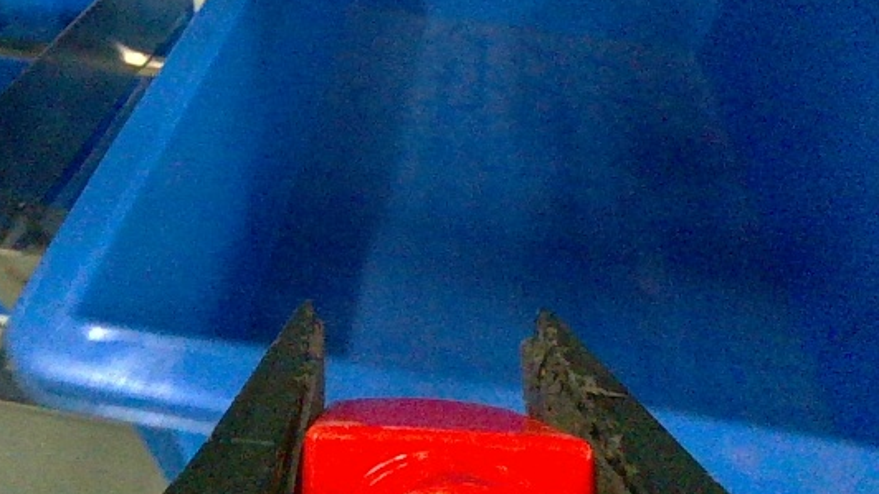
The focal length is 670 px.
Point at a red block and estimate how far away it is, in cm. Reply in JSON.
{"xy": [407, 476], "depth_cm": 7.0}
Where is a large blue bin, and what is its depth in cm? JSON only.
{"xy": [560, 75], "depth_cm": 56.1}
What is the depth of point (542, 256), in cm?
42.5
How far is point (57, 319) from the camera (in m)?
0.171
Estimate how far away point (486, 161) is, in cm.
48.5
